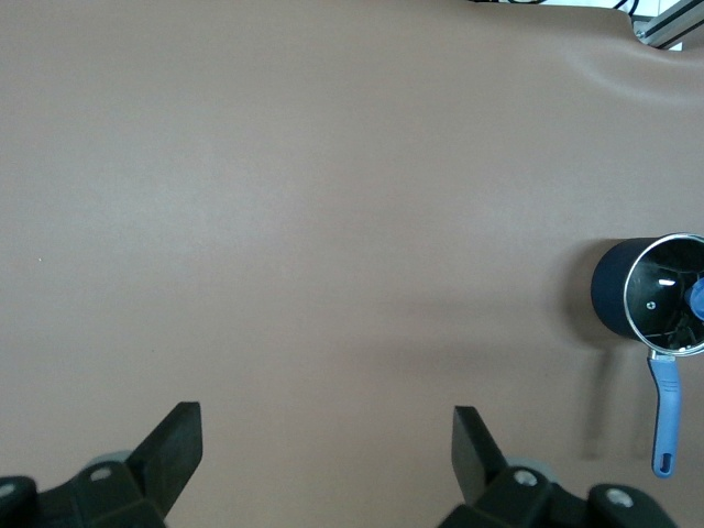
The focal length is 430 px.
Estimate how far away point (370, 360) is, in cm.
65.3
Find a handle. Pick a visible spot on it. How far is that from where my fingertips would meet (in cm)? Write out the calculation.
Where the fingertips would meet: pixel (328, 429), depth: about 16.4 cm
Handle: pixel (663, 367), depth: about 60.5 cm
Ahead = object depth - fingertip depth = 60.5 - 16.4 = 44.1 cm
Right of the fingertips: about 45.2 cm
Down from the fingertips: about 8.0 cm
Straight-line distance = sqrt(ahead^2 + right^2 + down^2) = sqrt(44.1^2 + 45.2^2 + 8.0^2) = 63.7 cm
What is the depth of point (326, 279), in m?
0.64
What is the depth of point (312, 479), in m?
0.66
